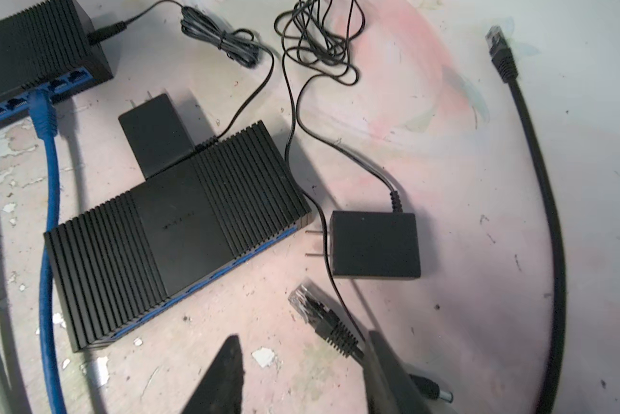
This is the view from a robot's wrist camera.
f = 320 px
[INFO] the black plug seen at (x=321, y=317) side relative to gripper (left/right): right
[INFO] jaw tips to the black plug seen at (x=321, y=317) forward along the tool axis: 2.5 in
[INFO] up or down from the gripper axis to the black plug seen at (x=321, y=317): down
